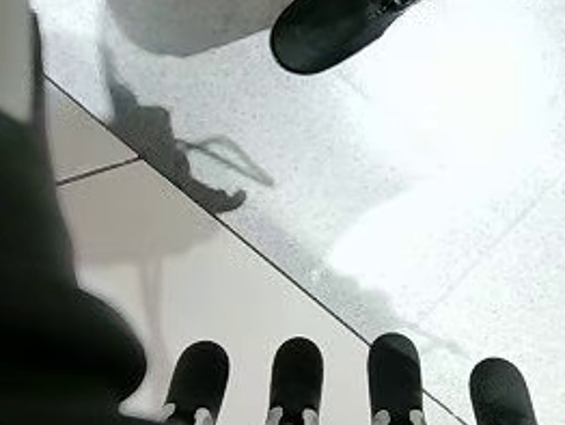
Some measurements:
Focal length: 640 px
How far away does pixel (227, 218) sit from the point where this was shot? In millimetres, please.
The camera is 568 millimetres from pixel (227, 218).

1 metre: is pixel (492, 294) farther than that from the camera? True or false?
False

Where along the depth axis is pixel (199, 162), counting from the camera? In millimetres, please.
Pixel (199, 162) sits about 561 millimetres away.

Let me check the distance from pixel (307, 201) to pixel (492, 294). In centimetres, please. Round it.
approx 18 centimetres

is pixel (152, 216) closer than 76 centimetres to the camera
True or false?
True

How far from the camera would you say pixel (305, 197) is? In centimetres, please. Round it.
About 55 centimetres.

